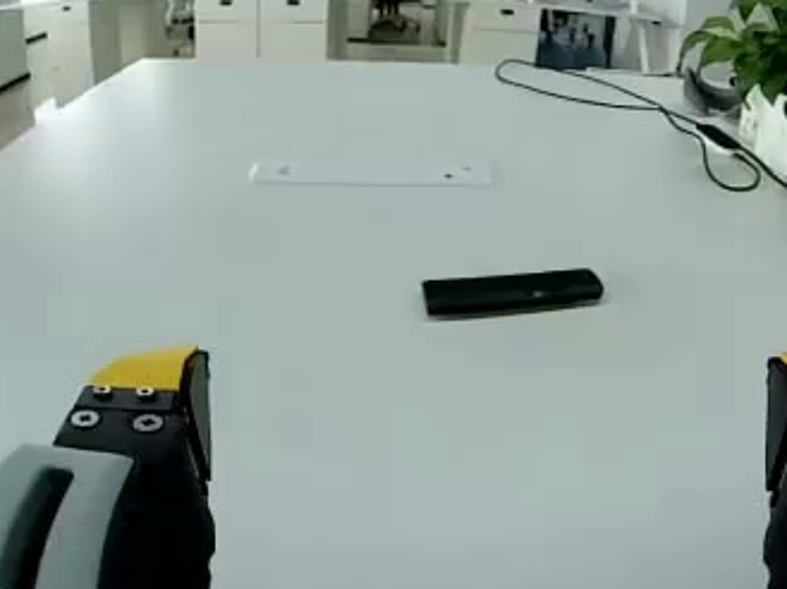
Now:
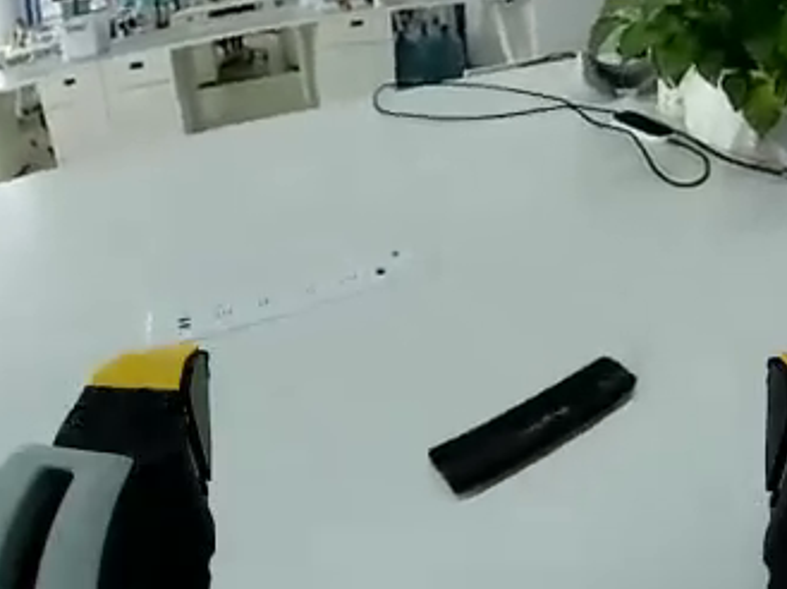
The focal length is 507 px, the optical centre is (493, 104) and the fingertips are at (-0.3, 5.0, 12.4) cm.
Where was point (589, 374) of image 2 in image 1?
[567, 275]
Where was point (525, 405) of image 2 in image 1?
[507, 277]
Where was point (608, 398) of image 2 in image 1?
[576, 296]
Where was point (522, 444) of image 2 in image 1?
[495, 301]
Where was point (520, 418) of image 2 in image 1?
[500, 284]
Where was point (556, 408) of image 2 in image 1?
[532, 288]
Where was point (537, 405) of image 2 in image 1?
[516, 281]
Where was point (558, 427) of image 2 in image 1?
[529, 301]
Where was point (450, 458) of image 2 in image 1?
[436, 291]
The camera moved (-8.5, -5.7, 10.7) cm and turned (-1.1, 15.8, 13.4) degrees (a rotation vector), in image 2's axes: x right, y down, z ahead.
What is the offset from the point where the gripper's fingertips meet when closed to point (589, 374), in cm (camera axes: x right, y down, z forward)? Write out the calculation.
Same point in image 1: (567, 275)
Lens distortion: noticeable, but triangulation still works here
Corrected for the turn = (567, 275) rotated by (1.1, -15.8, -13.4) degrees = (464, 257)
Disparity in x = 464 - 589 = -125 px
Pixels from centre = 464 - 493 = -29 px
Depth = (focal length * move right - pixels from centre * move ahead) / disparity = (507 * (-8.5) - (-29) * 10.7) / (-125) = (-4309.5 - (-310.3)) / (-125) = -3999.2 / (-125) = 32.0 cm
Right of the camera ~ 6.9 cm
Down from the camera ~ 19.2 cm
From the fingertips = (right, down, depth) - fingertips = (6.9, 19.2, 32.0) - (-0.3, 5.0, 12.4) = (7.2, 14.2, 19.6) cm
Would closing now pinch that exact spot? no
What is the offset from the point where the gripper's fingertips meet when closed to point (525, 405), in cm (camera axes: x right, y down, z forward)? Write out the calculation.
Same point in image 1: (507, 277)
Lens distortion: too large to triangulate
Depth ~ 29.4 cm
Right of the camera ~ 2.1 cm
Down from the camera ~ 20.0 cm
From the fingertips = (right, down, depth) - fingertips = (2.1, 20.0, 29.4) - (-0.3, 5.0, 12.4) = (2.4, 15.0, 17.0) cm
Would closing now pinch that exact spot? no
